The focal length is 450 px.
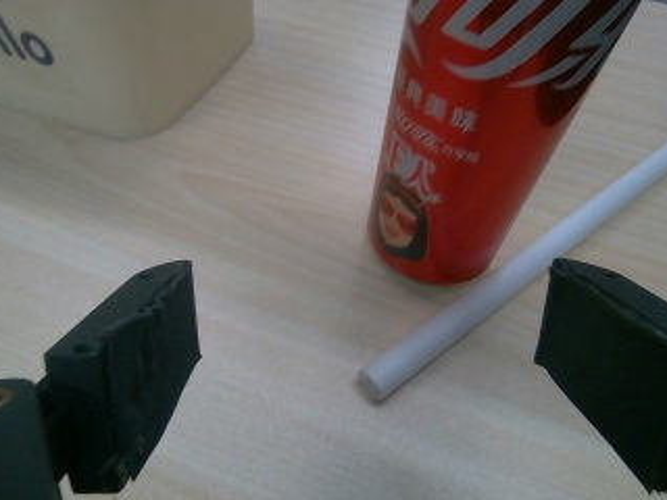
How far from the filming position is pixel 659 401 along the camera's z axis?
0.068 meters

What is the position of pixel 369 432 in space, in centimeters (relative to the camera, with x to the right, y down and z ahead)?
(1.2, 6.2, 15.4)

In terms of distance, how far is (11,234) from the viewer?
19.2cm

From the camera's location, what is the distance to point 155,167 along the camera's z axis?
8.75 inches

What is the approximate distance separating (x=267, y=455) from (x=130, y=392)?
9.2 cm

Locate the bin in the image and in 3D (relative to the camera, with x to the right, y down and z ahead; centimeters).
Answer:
(94, 53), at (-10.4, -8.6, 19.5)

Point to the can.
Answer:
(480, 134)

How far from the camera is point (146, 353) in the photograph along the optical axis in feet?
0.238

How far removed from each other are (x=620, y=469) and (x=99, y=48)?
258mm

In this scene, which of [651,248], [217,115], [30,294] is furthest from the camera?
[217,115]

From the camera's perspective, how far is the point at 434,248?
0.555 ft

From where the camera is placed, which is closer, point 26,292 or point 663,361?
point 663,361

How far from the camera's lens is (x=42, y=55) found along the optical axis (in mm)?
200

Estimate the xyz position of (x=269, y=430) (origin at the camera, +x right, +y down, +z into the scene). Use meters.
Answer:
(-0.021, 0.061, 0.152)

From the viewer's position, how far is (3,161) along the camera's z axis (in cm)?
21.8

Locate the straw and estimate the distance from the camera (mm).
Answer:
(530,267), 193 mm

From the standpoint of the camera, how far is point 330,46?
0.303m

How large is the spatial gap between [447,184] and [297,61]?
0.186m

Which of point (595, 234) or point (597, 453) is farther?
point (595, 234)

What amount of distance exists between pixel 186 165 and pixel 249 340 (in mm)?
103
